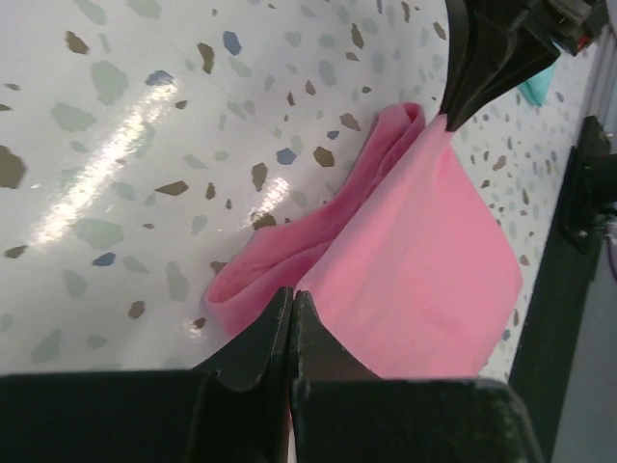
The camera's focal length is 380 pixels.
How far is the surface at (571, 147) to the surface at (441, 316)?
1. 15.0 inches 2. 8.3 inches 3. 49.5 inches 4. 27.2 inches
1. 15.0 inches
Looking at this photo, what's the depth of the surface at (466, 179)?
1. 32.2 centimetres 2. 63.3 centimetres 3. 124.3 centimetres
1. 32.2 centimetres
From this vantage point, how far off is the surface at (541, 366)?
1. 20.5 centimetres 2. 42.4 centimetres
2. 42.4 centimetres
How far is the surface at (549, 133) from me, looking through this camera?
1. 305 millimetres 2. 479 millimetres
2. 479 millimetres
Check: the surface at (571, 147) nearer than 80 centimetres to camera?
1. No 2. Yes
2. Yes
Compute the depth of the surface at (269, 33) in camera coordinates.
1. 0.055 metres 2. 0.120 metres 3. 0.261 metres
3. 0.261 metres
